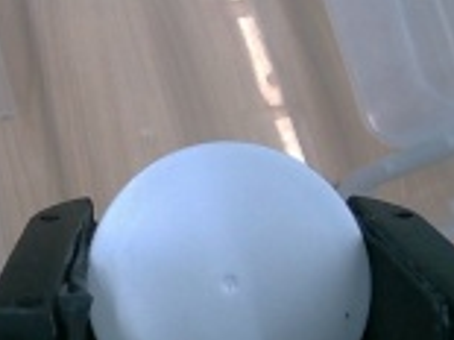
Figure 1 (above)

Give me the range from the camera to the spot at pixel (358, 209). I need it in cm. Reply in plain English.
The z-distance from the camera to the spot at pixel (358, 209) is 10.0 centimetres.

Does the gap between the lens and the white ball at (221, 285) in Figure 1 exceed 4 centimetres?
yes

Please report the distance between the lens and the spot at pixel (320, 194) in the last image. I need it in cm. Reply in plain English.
The z-distance from the camera to the spot at pixel (320, 194) in the last image is 9.2 centimetres.

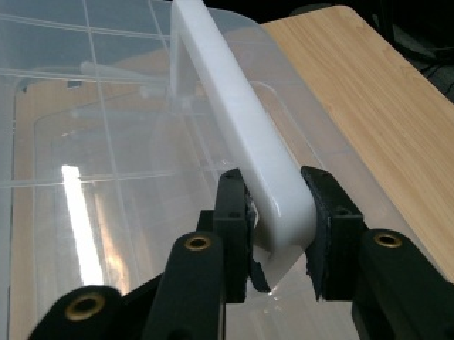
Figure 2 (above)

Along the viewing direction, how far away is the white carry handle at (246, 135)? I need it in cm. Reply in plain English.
Measured from the camera, the white carry handle at (246, 135) is 10.2 centimetres away.

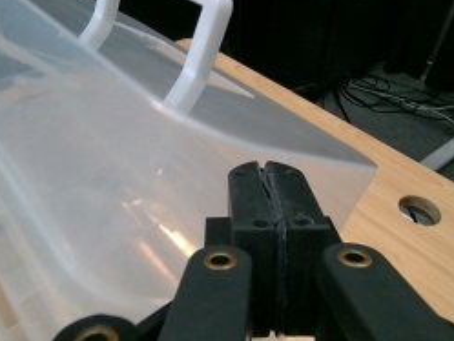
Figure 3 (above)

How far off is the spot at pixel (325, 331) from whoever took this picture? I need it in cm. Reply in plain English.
The z-distance from the camera to the spot at pixel (325, 331) is 7.5 centimetres.

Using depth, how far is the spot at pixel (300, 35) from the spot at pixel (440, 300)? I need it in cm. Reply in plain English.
The distance from the spot at pixel (300, 35) to the spot at pixel (440, 300) is 146.7 centimetres.

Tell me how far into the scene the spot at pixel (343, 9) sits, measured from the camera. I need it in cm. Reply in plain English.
Seen from the camera, the spot at pixel (343, 9) lies at a depth of 158.2 centimetres.

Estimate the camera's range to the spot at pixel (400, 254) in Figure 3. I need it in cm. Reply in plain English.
The camera is separated from the spot at pixel (400, 254) in Figure 3 by 41.6 centimetres.

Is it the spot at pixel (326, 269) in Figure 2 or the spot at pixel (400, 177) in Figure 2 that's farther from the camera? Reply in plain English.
Of the two, the spot at pixel (326, 269) in Figure 2 and the spot at pixel (400, 177) in Figure 2, the farther is the spot at pixel (400, 177) in Figure 2.

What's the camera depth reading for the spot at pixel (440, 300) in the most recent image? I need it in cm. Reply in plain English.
In camera coordinates, the spot at pixel (440, 300) in the most recent image has a depth of 37.8 centimetres.

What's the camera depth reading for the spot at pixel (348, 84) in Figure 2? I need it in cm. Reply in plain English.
The range from the camera to the spot at pixel (348, 84) in Figure 2 is 45.8 centimetres.

